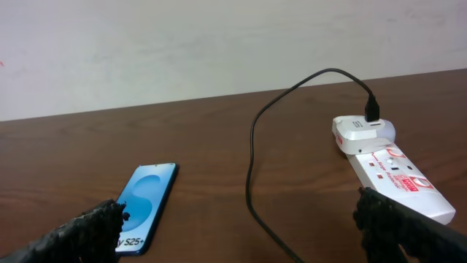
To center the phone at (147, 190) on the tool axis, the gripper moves 13 cm to the left and 15 cm down.
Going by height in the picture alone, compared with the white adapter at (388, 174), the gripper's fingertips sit lower.
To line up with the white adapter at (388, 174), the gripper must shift right.
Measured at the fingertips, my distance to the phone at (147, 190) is 29 cm.
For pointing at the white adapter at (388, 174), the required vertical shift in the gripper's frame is down.
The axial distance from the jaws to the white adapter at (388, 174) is 16 cm.
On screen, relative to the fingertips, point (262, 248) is lower.
